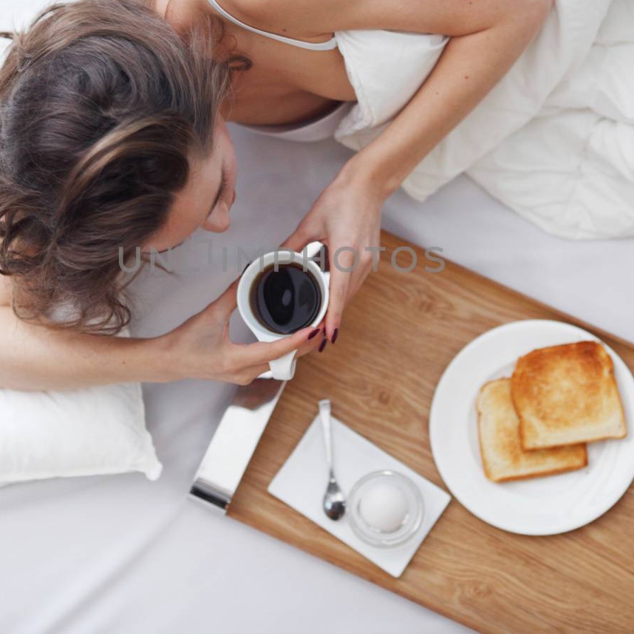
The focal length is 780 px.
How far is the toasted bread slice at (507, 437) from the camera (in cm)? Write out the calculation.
Endpoints: (478, 445), (585, 445)
Actual size ~ 14.8 cm
Size in pixels = 585 - 478 = 107 px
Depth = focal length * actual size / size in pixels = 780 * 14.8 / 107 = 107.9 cm
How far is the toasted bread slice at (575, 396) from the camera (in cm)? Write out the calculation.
Endpoints: (513, 405), (618, 386)
Actual size ~ 14.6 cm
Size in pixels = sqrt((618 - 513)**2 + (405 - 386)**2) = 107 px
Depth = focal length * actual size / size in pixels = 780 * 14.6 / 107 = 106.4 cm
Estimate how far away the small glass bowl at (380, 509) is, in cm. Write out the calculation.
Endpoints: (346, 509), (423, 509)
Actual size ~ 10.7 cm
Size in pixels = 423 - 346 = 77 px
Depth = focal length * actual size / size in pixels = 780 * 10.7 / 77 = 108.4 cm
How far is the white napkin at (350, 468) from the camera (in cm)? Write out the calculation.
Endpoints: (293, 449), (426, 537)
Actual size ~ 22.8 cm
Size in pixels = sqrt((426 - 293)**2 + (537 - 449)**2) = 159 px
Depth = focal length * actual size / size in pixels = 780 * 22.8 / 159 = 111.8 cm
